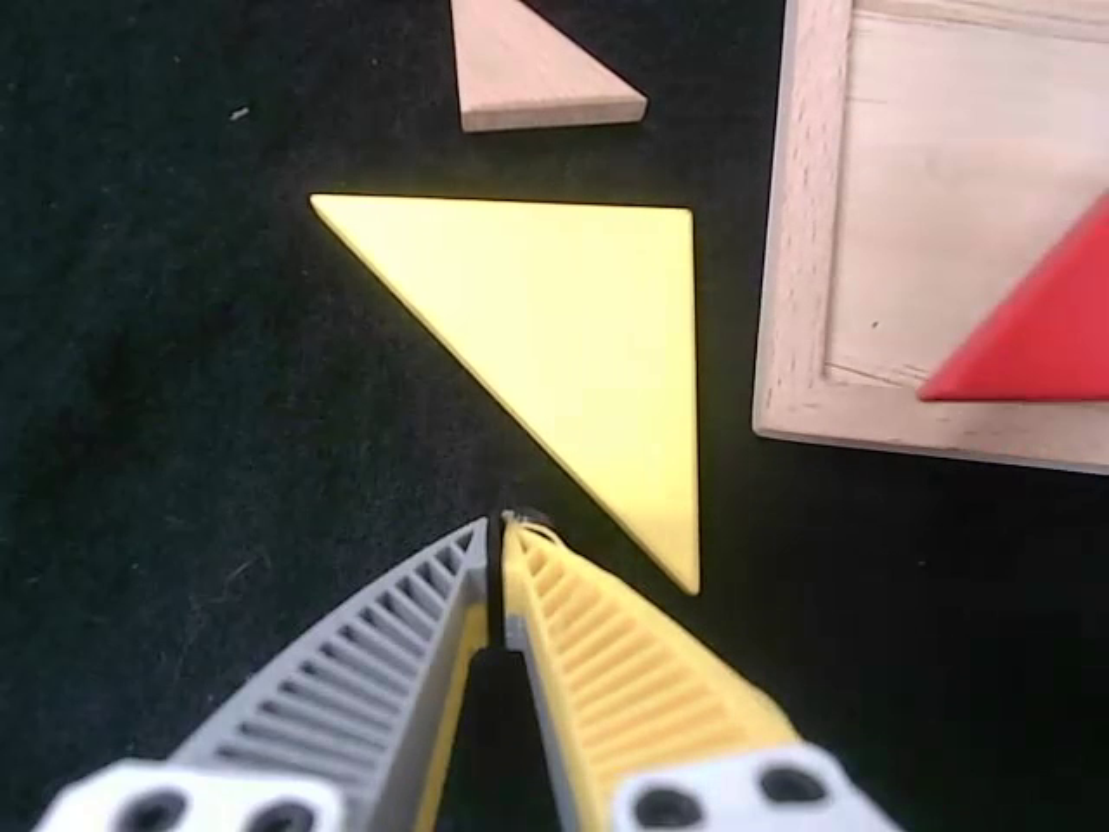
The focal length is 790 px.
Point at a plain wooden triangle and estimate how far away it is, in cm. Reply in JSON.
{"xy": [529, 78], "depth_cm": 14.7}
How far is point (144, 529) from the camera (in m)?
0.138
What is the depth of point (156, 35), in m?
0.148
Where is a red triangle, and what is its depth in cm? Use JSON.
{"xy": [1040, 330], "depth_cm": 13.5}
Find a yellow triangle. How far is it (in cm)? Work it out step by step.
Pixel: (555, 330)
Opposite edges: (497, 400), (690, 213)
Apparent size = √((690 − 497)² + (400 − 213)²) = 269 px
Physical size ≈ 4.9 cm
Depth = focal length × physical size / apparent size = 790 × 4.9 / 269 = 14.4 cm
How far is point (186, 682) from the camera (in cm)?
13.5
